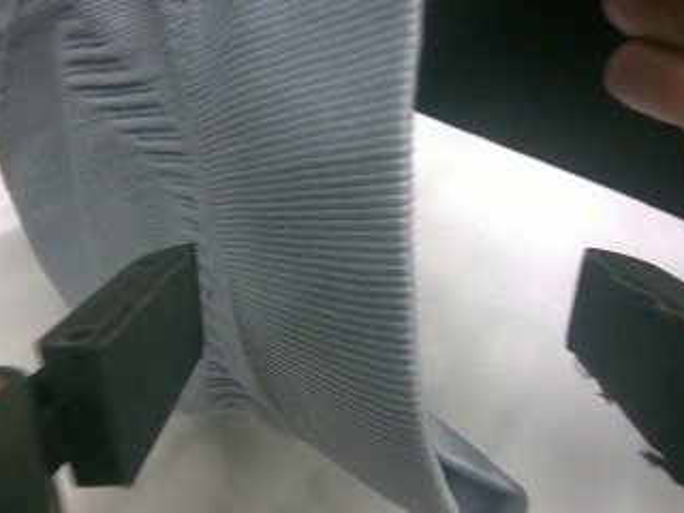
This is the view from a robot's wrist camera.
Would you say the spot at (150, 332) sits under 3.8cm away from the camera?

nope

